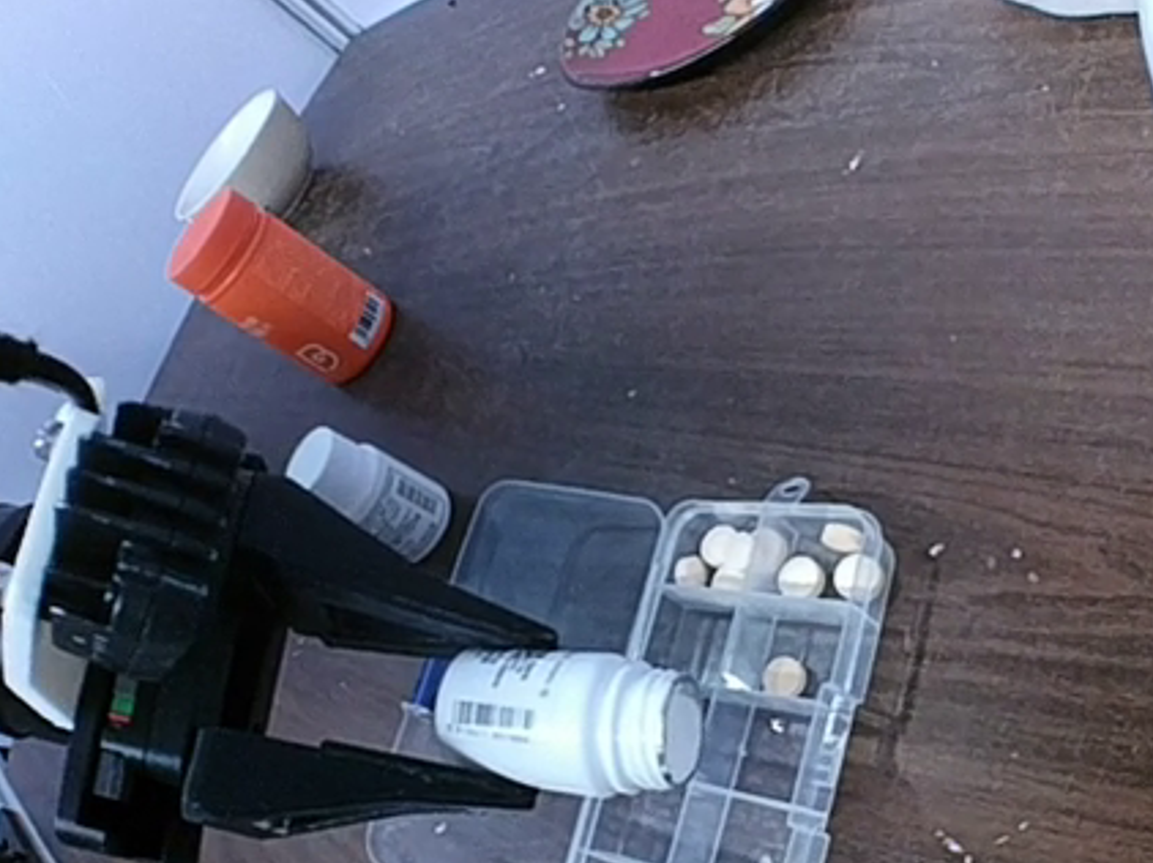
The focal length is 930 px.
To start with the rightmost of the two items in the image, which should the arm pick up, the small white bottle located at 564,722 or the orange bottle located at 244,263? the small white bottle
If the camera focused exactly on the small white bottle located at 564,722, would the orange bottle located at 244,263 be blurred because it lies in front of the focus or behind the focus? behind the focus
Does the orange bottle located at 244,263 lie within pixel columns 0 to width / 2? yes
